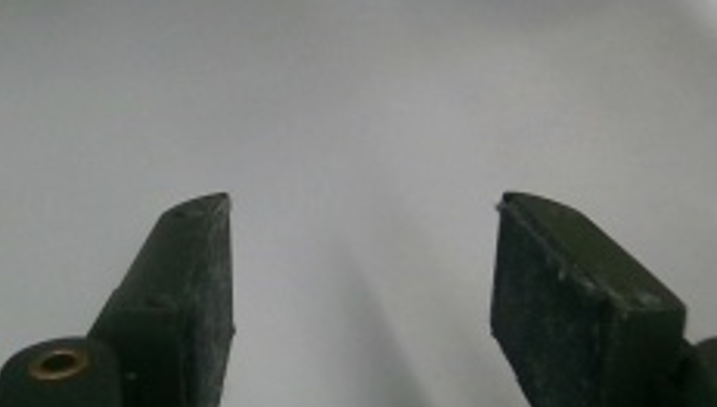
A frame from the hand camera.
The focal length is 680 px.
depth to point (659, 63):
196 millimetres.
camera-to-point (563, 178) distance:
177 millimetres.
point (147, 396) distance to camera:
73 millimetres.
